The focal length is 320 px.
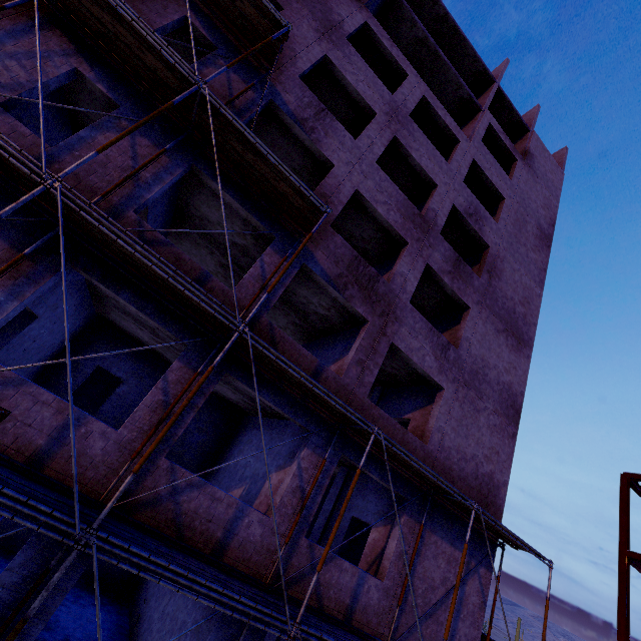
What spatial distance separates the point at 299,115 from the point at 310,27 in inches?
173

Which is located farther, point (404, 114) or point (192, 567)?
point (404, 114)

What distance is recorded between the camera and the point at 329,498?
13.1 m

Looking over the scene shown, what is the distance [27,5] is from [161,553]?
12.1 m

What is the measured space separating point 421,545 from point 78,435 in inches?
381

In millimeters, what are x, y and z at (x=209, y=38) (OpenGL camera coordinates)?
(-3372, 8591, -9766)

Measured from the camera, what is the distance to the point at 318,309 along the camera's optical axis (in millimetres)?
12516

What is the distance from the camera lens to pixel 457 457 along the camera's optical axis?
1130cm

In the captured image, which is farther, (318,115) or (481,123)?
(481,123)

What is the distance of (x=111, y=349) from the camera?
13.5m

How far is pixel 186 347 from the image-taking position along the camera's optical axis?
758cm

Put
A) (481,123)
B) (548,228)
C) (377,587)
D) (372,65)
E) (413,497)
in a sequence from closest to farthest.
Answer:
(377,587) → (413,497) → (372,65) → (481,123) → (548,228)

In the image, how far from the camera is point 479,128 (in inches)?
691

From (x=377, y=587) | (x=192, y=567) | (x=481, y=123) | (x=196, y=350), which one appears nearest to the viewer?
(x=192, y=567)

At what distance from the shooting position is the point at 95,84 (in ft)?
25.5

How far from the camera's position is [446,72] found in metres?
18.0

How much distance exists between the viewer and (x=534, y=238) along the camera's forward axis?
59.4 ft

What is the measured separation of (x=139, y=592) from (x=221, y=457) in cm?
511

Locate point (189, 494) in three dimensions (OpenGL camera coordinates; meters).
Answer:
(-2.83, -3.76, -6.94)

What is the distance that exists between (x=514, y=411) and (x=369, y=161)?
11887 millimetres

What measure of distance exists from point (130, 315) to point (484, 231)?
15.5m

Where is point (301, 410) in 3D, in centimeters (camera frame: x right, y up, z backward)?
(-50, -243, -869)

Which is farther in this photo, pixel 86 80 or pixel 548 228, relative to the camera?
pixel 548 228
